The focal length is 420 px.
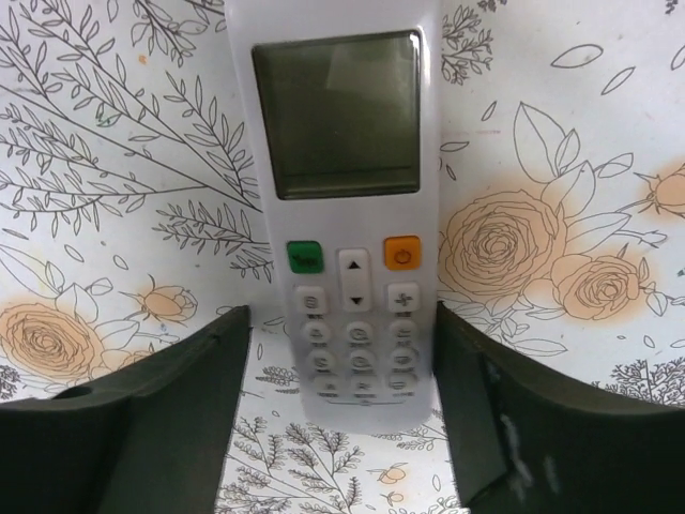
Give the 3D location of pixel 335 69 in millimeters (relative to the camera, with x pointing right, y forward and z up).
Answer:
(-2, 93, 43)

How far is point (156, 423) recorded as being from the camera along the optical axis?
7.7cm

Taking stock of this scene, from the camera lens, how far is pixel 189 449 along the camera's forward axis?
0.093 meters

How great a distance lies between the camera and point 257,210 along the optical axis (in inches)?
5.18

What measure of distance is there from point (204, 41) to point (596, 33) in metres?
0.099

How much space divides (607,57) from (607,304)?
0.083m

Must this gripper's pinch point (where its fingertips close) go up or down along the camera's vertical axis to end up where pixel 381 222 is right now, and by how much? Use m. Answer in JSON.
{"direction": "up", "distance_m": 0.029}

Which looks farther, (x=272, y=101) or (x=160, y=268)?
(x=160, y=268)

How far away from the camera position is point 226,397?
0.120m

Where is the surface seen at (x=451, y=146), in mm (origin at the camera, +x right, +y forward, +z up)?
(31, 120, 33)

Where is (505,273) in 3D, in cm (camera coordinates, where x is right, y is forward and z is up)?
(5.5, 14.1, -0.4)

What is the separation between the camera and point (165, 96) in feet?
0.376

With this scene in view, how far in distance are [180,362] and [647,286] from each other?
0.150 m

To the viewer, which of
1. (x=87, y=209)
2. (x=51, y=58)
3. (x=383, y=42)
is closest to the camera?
(x=383, y=42)

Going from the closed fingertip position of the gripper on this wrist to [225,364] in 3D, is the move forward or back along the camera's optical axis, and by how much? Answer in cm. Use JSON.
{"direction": "back", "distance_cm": 3.1}

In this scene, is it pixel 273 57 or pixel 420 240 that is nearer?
pixel 273 57

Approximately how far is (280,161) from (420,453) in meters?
0.152

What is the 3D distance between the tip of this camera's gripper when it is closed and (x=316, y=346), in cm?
1.8

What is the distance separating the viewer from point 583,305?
147 millimetres

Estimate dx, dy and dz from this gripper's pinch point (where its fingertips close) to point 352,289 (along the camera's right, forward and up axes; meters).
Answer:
(0.004, -0.027, 0.011)

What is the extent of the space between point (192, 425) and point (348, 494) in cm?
14.7

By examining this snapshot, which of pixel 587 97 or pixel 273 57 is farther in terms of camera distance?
pixel 587 97

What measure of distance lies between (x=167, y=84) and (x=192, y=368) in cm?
7.6

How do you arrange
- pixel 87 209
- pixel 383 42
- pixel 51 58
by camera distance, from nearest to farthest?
pixel 383 42 < pixel 51 58 < pixel 87 209

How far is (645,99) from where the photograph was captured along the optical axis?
0.112 meters

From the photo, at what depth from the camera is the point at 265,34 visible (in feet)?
0.295

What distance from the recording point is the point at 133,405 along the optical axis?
0.068 m
